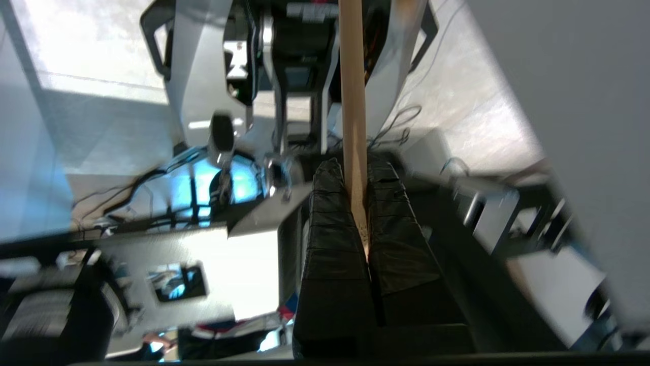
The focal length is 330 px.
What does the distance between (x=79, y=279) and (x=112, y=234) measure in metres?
0.048

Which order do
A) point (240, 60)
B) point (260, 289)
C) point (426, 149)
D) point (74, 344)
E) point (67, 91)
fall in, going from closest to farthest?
point (74, 344)
point (260, 289)
point (240, 60)
point (67, 91)
point (426, 149)

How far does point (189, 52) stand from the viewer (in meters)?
0.608

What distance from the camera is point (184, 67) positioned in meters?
0.641

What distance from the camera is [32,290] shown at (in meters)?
0.286

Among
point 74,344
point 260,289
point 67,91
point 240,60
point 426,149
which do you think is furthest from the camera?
point 426,149

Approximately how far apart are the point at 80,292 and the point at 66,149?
3.737ft

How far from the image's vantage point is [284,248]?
35.5 cm

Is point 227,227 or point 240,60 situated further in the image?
point 240,60

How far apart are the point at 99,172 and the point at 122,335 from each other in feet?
4.040

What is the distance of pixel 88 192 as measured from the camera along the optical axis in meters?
1.468

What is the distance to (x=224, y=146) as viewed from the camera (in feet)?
1.206

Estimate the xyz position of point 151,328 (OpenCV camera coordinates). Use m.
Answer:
(-0.198, 0.162, 0.377)

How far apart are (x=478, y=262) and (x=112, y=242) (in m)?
0.340

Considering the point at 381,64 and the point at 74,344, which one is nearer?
the point at 74,344

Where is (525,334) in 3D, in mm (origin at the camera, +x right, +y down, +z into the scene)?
(157, 114, 253)

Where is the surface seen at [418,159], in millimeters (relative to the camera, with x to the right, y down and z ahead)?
(455, -134, 1567)

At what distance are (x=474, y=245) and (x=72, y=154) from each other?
1.398 meters

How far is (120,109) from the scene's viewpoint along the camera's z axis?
104.6 cm

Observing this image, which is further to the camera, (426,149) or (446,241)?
(426,149)

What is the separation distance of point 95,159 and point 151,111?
378mm

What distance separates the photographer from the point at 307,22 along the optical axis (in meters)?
0.610

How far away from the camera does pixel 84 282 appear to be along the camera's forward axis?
30.0 cm
